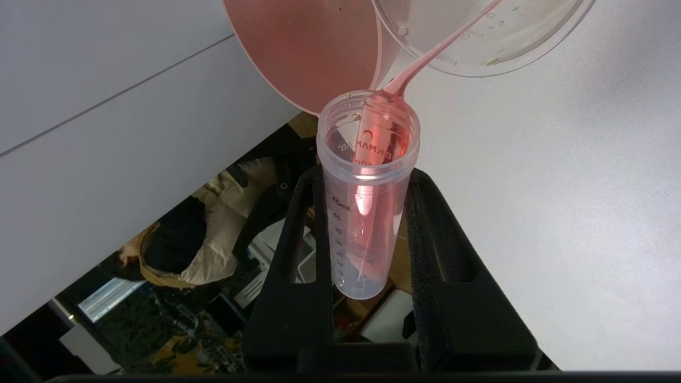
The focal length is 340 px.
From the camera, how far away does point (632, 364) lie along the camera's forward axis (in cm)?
31.7

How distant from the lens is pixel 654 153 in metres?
0.200

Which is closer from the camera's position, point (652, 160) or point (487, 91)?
point (652, 160)

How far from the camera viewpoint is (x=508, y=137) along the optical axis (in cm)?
26.0

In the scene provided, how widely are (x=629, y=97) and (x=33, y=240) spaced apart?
1.994 feet

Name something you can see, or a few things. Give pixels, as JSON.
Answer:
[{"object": "thin red stream", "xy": [437, 50]}, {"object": "beaker", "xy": [495, 37]}]

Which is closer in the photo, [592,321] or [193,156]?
[592,321]

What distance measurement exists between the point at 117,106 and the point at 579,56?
418 millimetres

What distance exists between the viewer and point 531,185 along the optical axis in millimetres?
273

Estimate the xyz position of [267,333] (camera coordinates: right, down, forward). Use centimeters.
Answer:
(-1.4, 3.0, 7.0)

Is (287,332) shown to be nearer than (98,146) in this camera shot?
Yes

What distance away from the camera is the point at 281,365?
6.7cm

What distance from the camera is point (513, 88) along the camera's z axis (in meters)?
0.234

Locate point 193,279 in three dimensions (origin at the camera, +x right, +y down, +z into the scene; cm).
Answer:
(-45.2, 28.3, 107.5)

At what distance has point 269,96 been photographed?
676 millimetres

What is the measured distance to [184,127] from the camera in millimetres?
514

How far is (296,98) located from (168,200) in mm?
498

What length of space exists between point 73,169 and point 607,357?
1.970 feet
